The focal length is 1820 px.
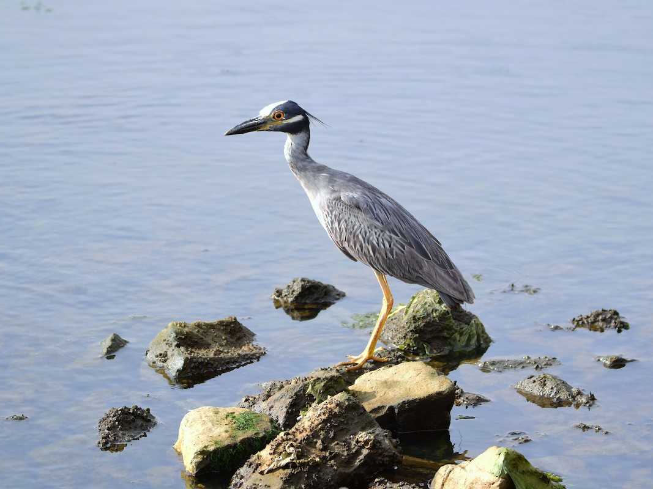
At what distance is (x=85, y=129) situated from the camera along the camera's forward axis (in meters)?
31.5

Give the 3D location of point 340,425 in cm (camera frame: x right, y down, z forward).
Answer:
(10, 135, 1351)

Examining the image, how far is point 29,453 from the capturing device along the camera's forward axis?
14303mm

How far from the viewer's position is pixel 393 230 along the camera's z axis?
57.6ft

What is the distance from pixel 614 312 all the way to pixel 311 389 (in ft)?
18.1

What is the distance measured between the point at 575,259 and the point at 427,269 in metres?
5.73

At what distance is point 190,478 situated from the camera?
1368 cm

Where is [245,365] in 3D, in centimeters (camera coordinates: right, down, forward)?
(-77, 116, 1745)

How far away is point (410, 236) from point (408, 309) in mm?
1379

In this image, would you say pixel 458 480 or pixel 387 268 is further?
pixel 387 268

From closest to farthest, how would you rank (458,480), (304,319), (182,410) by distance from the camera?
(458,480) → (182,410) → (304,319)

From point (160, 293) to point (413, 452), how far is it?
6.43 meters

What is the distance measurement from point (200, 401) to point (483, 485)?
431 cm

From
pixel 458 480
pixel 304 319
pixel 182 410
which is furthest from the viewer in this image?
pixel 304 319

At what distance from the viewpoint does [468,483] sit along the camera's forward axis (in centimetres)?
1259

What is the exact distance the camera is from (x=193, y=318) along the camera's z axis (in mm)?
19310

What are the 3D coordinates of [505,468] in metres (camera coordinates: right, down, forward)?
(1.19, 1.49, 12.11)

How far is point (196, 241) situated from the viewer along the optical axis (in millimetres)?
23250

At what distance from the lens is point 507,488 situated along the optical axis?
12.1m

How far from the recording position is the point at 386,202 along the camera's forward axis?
17902mm

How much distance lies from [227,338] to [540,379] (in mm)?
3211

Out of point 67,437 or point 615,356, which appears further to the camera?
point 615,356

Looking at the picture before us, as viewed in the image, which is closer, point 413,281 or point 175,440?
point 175,440
